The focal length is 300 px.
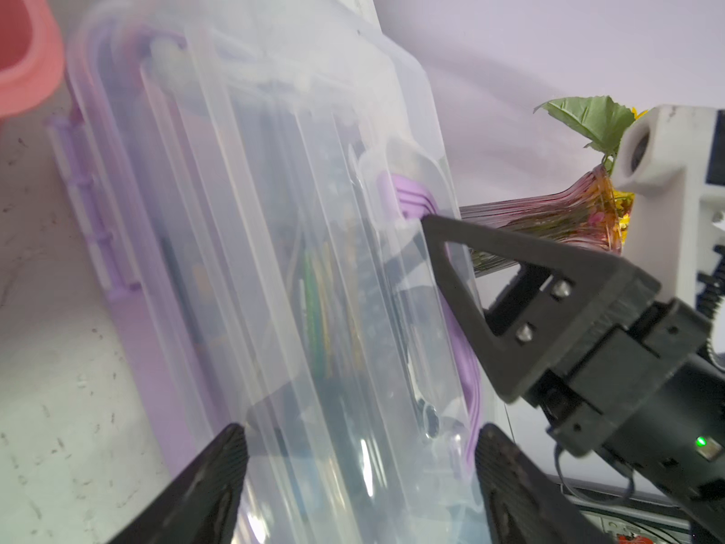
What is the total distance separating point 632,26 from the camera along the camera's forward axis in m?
0.361

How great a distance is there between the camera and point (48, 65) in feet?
0.258

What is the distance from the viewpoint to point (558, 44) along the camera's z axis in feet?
1.310

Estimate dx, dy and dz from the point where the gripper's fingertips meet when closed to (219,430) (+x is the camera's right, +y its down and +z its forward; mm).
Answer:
(-50, 1, 9)

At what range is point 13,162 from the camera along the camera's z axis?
0.402ft

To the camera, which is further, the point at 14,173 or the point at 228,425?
the point at 14,173

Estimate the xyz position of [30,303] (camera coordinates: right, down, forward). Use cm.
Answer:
(-13.0, 1.1, 12.2)

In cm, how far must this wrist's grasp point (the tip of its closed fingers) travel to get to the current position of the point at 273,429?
3.4

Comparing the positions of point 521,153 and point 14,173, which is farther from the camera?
point 521,153

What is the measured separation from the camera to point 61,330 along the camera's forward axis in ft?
0.422

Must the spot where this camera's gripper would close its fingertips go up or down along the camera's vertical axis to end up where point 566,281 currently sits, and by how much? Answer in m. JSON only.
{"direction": "up", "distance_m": 0.046}

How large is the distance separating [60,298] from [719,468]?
275 mm

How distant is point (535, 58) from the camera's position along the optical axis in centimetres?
41.7

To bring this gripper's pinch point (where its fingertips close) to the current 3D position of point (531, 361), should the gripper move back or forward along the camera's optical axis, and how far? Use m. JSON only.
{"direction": "forward", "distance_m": 0.036}

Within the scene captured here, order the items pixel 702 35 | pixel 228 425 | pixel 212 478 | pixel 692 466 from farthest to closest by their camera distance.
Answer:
pixel 702 35 > pixel 692 466 > pixel 228 425 > pixel 212 478

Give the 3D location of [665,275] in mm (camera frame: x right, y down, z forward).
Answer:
(128, 1, 126)

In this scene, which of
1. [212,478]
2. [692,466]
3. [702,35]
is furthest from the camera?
[702,35]

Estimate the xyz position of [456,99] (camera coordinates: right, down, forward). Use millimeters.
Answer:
(151, -260, 481)

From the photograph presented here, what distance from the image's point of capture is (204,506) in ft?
0.237

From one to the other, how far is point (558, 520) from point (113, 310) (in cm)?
17.7

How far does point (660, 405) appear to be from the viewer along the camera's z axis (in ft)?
0.406

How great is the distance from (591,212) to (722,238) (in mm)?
216

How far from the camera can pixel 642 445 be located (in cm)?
13.3

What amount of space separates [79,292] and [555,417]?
0.217 m

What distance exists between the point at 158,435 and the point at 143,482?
0.061 feet

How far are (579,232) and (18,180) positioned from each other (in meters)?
0.436

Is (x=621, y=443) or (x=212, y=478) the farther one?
(x=621, y=443)
